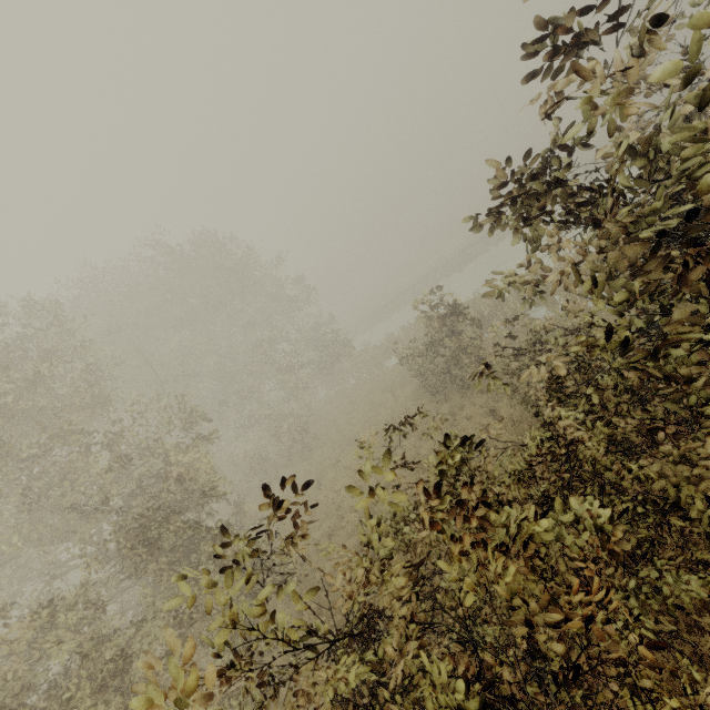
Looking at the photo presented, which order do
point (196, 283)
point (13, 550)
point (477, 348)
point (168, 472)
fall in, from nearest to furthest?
point (13, 550) < point (168, 472) < point (477, 348) < point (196, 283)

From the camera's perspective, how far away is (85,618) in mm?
5859

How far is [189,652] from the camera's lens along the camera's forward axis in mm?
1510

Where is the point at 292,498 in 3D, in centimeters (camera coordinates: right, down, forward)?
(-280, 641, 1584)

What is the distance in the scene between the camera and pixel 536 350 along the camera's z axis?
8617mm

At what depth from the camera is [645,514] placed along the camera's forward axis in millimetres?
3186

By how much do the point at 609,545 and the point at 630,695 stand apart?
1446 millimetres

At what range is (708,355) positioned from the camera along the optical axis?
3.40m

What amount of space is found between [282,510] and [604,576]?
11.4 ft

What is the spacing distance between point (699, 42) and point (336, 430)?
60.9 ft

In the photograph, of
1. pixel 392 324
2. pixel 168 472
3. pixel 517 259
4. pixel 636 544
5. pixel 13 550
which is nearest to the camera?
pixel 636 544

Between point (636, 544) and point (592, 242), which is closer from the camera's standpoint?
point (592, 242)

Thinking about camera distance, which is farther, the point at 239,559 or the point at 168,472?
the point at 168,472

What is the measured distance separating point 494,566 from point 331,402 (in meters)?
23.2

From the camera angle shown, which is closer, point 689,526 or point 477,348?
point 689,526

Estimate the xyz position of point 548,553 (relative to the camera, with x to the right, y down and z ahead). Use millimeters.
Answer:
(1722, 1762, 3158)

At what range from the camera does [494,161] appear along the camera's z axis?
349 cm

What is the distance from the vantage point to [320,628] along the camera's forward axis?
2807 millimetres

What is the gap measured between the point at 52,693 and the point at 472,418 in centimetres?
1146

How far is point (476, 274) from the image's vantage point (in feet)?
111

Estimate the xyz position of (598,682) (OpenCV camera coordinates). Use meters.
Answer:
(1.90, 2.55, 2.76)
